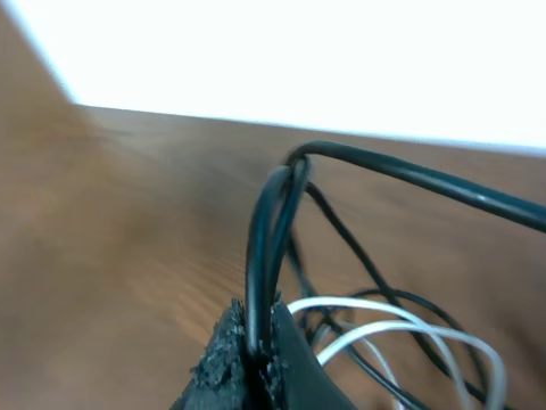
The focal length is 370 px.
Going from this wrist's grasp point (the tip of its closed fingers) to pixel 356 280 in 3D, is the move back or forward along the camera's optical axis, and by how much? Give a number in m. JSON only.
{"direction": "forward", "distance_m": 0.270}

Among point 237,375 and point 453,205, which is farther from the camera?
point 453,205

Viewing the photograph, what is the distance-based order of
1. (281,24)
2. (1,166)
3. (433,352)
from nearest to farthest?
(433,352) → (281,24) → (1,166)

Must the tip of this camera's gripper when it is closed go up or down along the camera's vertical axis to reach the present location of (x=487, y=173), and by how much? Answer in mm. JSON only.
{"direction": "up", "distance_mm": 69}

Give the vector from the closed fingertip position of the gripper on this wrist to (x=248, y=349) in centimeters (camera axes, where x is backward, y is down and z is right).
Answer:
(1.9, -0.5, 0.2)

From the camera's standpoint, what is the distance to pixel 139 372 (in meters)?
0.35

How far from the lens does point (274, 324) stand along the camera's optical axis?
0.08 m

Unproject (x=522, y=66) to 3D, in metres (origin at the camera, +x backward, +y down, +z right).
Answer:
(-0.371, -0.133, 0.240)

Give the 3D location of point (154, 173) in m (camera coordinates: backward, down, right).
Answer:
(-0.609, -0.053, -0.201)

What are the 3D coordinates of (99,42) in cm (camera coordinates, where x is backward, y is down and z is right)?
(-73.4, -33.6, -35.9)

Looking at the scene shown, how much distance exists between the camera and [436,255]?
1.189 feet

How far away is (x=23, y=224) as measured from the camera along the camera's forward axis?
608 mm

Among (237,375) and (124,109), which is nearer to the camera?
(237,375)

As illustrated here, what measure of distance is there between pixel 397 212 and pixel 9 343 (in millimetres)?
480

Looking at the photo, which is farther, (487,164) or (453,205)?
(487,164)

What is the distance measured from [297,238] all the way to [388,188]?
0.403 ft

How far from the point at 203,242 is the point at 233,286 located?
8.7 cm

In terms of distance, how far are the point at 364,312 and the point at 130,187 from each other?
0.43 m

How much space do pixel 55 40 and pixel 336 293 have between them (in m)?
0.88

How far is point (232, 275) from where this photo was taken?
40.9cm

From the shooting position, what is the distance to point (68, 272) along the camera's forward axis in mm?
486

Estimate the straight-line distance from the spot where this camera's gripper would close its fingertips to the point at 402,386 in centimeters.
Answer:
24.4

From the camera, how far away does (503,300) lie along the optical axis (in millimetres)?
317

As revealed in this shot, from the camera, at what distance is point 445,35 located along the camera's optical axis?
38.8 cm

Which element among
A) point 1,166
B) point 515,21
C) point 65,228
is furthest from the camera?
point 1,166

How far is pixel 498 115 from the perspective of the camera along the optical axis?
1.362 ft

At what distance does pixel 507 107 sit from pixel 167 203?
0.44 meters
